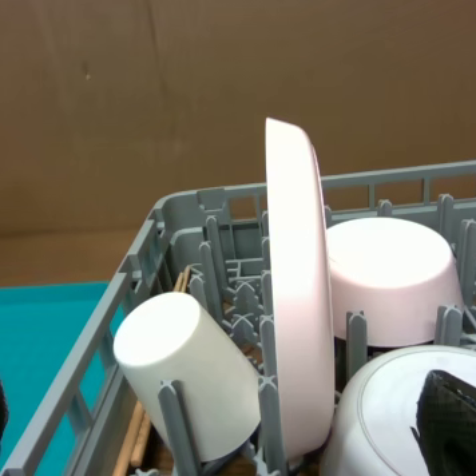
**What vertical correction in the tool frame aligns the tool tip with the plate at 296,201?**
Up: 0.011 m

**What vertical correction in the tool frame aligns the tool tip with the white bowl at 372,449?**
Down: 0.077 m

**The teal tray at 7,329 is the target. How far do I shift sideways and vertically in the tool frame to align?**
Left: 0.219 m, down: 0.215 m

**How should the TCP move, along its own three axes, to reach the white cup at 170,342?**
Left: 0.022 m, down: 0.081 m, forward: 0.118 m

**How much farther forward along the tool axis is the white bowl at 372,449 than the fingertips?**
Approx. 0.048 m

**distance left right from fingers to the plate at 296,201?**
Right: 0.034 m

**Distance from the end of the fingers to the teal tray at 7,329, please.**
Approx. 0.433 m

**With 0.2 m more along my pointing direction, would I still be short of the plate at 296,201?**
No

